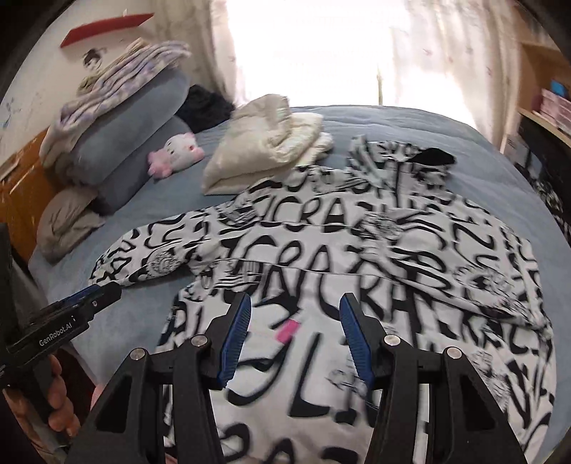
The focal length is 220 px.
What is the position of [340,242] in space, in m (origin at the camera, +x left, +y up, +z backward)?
(-0.111, 0.003, -0.481)

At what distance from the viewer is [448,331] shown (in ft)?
0.96

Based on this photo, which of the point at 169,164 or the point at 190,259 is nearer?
the point at 190,259

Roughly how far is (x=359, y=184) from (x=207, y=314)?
0.53m

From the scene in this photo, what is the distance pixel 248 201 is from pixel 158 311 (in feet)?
1.31

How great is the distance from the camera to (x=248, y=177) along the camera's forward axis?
689mm

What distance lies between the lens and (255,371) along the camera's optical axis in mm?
303

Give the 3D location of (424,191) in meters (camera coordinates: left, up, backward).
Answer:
(-0.403, 0.158, -0.564)

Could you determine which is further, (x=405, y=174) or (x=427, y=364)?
(x=405, y=174)

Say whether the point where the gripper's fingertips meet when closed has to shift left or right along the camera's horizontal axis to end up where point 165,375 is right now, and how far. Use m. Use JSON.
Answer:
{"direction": "left", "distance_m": 0.047}

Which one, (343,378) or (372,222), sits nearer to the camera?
(343,378)

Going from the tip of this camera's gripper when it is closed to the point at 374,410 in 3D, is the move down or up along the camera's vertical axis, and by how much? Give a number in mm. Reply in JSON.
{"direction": "down", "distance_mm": 181}

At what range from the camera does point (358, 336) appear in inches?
3.33

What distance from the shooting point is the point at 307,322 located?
0.36m

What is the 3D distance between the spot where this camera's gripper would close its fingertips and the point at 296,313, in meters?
0.27

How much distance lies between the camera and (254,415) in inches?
9.48

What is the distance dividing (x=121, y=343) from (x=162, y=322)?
0.14 m

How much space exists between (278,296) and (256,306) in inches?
1.80

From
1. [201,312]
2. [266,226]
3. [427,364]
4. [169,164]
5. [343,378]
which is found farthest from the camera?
[169,164]

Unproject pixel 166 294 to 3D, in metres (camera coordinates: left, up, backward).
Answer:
(0.290, -0.117, -0.447)

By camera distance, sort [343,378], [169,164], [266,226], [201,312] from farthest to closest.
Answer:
[169,164]
[266,226]
[201,312]
[343,378]

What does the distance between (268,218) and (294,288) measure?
235 mm

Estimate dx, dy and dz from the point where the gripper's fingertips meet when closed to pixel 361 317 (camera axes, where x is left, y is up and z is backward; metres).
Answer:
(-0.031, 0.003, 0.037)

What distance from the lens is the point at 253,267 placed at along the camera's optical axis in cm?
46.8

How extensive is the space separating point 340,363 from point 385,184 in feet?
1.68

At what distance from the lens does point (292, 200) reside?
2.023 feet

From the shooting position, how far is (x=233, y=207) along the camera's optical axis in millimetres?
643
